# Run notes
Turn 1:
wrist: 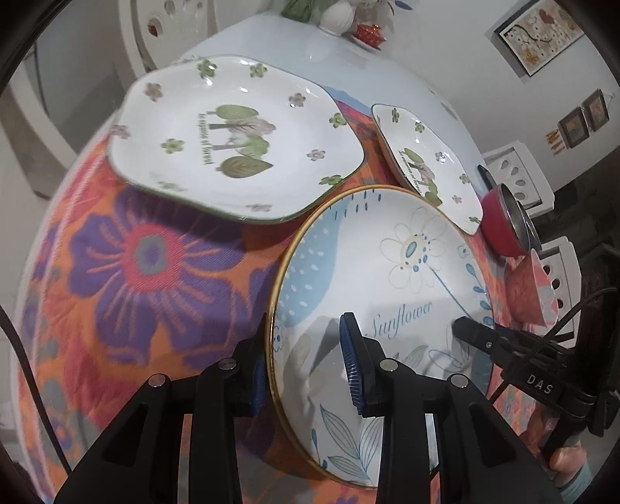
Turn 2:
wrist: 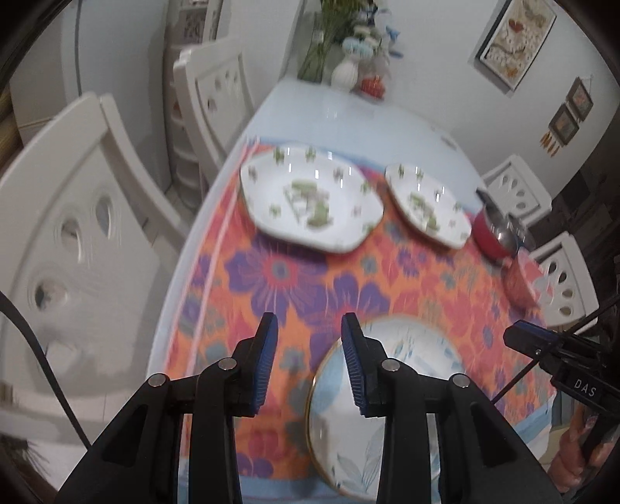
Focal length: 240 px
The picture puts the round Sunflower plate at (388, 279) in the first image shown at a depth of 16.1 centimeters.
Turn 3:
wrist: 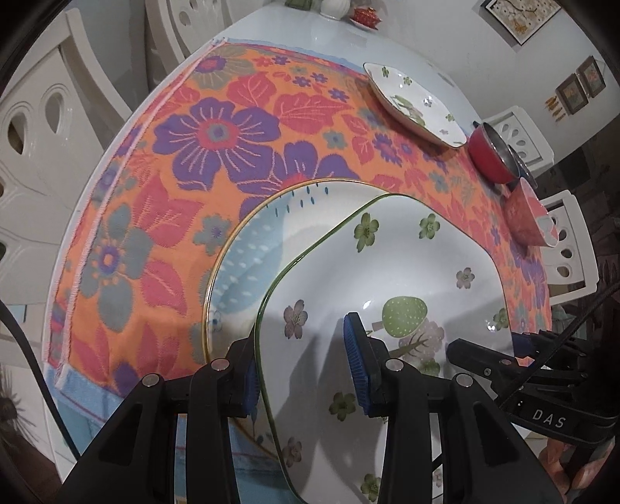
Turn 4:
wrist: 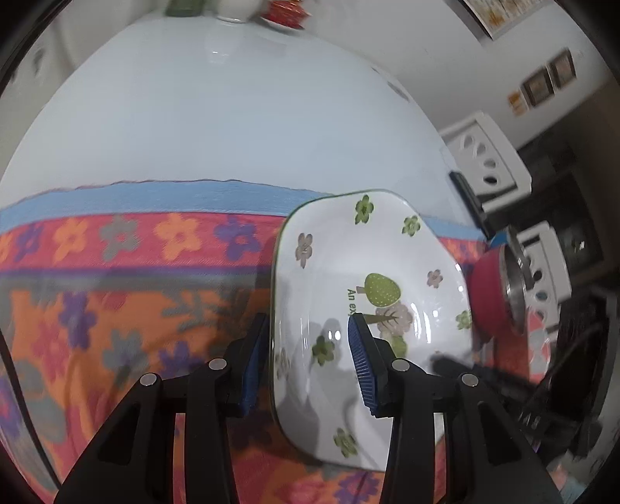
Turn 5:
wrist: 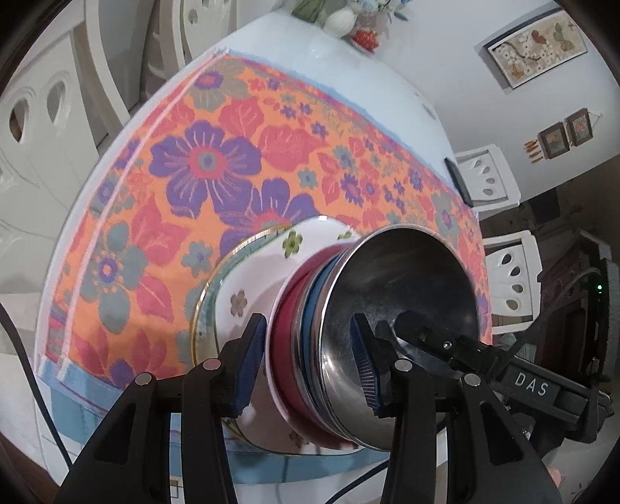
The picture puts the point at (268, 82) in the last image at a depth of 28.3 centimeters.
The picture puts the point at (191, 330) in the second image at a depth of 19.6 centimeters.
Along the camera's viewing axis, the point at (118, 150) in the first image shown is 9.5 centimeters out.
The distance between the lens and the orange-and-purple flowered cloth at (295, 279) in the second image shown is 25.6 centimeters.
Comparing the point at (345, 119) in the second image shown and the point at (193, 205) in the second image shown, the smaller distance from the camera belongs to the point at (345, 119) in the second image shown.
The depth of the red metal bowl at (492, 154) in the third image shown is 27.2 centimeters.
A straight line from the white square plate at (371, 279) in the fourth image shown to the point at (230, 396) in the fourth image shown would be 12.2 centimeters long.
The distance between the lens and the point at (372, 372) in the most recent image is 7.9 centimeters.
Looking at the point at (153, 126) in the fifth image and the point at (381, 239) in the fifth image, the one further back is the point at (153, 126) in the fifth image.
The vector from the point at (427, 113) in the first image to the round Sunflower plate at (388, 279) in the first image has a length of 51.6 centimeters.
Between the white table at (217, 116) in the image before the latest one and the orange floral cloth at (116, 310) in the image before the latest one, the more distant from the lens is the white table.
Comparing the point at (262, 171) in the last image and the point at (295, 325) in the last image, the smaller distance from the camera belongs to the point at (295, 325) in the last image.
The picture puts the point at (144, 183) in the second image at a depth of 27.0 centimeters.
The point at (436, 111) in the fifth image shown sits 84.7 centimeters from the camera.
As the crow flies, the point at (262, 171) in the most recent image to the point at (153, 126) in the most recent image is 13.1 centimeters.
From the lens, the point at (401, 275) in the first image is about 16.6 centimeters away.
